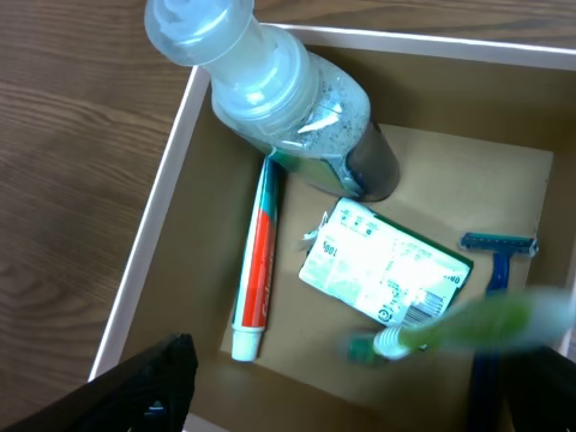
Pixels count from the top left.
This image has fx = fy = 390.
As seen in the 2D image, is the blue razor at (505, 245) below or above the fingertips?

In the 2D image, the blue razor at (505, 245) is above the fingertips.

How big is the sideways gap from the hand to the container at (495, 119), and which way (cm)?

To line the gripper up with the container at (495, 119), it needs to move 8.4 cm to the right.

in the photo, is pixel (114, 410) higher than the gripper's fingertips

No.

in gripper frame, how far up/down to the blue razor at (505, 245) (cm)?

For the arm to point straight at the blue razor at (505, 245), its up/down shift in the end effector's frame is 4.0 cm down.

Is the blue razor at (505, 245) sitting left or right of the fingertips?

The blue razor at (505, 245) is positioned to the gripper's right.

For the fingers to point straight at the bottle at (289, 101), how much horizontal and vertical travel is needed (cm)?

To aim the arm at the bottle at (289, 101), jog it 2.1 cm to the left and 4.8 cm up.

